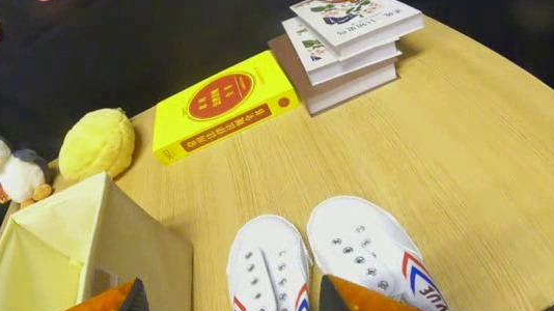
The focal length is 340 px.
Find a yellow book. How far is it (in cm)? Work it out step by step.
Location: (243, 94)
Edge pixels: (153, 135), (286, 76)
Span in pixels = √((286 − 153)² + (135 − 76)²) = 145 px
Physical span ≈ 26.0 cm
Depth = focal length × physical span ÷ span in pixels = 340 × 26.0 ÷ 145 = 61.0 cm
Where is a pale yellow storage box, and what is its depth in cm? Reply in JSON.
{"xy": [95, 237], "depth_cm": 26.2}
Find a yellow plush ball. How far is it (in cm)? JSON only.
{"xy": [95, 146], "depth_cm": 57.4}
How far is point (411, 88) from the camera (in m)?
0.455
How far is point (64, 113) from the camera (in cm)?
91.7
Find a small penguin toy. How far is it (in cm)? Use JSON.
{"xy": [17, 170], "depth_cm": 67.8}
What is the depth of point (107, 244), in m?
0.272
